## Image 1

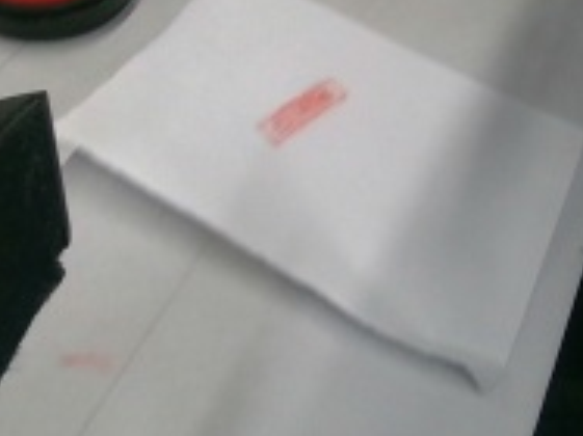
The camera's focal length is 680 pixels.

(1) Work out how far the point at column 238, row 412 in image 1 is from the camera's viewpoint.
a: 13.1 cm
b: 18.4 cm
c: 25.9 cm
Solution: b
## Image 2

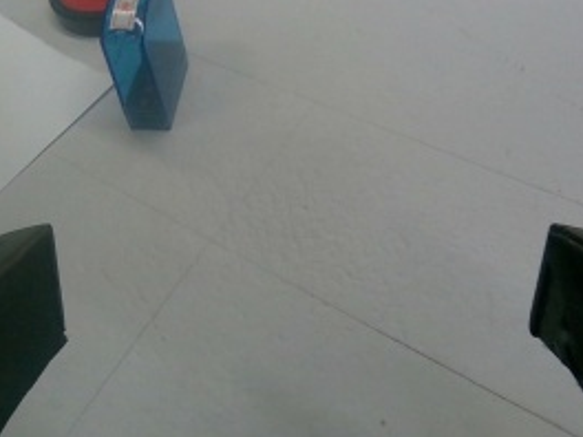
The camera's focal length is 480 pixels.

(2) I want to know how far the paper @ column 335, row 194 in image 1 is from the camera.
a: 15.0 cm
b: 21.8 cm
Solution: b
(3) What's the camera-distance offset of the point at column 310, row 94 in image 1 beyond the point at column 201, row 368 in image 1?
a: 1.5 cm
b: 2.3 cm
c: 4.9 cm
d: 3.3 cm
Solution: c
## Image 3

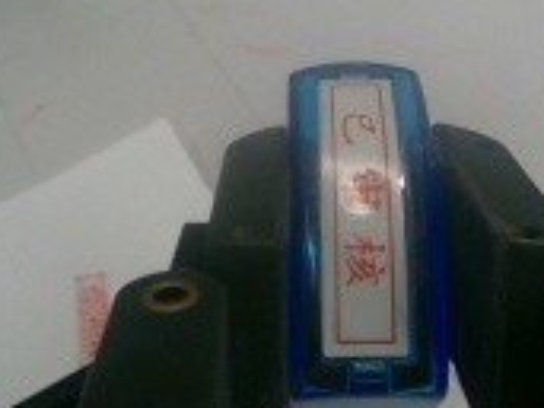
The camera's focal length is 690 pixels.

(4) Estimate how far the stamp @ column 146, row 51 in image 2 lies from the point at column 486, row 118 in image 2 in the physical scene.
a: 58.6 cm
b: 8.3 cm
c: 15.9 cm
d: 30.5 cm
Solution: c
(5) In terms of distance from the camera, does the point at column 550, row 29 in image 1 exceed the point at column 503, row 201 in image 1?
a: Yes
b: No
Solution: a
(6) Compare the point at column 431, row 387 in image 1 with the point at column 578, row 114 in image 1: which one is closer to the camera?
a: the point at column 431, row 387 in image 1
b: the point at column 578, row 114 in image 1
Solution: a
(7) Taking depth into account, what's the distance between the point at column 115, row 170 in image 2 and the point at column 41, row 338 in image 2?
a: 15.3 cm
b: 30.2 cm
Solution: a
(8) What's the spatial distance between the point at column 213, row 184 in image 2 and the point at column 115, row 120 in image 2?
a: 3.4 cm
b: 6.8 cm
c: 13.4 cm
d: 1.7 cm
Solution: b
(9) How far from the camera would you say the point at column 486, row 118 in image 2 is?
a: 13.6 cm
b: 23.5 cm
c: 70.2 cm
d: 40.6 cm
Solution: b
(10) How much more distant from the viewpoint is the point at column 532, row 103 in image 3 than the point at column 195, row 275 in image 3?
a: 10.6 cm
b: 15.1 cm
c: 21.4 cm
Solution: c
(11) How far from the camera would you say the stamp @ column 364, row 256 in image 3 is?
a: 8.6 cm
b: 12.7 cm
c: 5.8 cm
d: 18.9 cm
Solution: a
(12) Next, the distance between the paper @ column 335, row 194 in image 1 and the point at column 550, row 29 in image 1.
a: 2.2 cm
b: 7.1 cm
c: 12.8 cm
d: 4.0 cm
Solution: c
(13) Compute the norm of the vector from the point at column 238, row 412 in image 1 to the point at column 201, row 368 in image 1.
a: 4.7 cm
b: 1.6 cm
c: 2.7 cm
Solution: b
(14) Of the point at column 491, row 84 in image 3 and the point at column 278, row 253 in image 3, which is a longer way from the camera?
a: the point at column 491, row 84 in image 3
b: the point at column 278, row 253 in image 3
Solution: a
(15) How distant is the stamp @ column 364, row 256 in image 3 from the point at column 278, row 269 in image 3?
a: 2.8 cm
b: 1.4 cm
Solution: b
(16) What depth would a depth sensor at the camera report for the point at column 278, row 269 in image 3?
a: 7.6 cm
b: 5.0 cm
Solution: a
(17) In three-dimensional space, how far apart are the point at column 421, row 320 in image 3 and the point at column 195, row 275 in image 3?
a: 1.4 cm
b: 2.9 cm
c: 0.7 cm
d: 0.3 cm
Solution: b
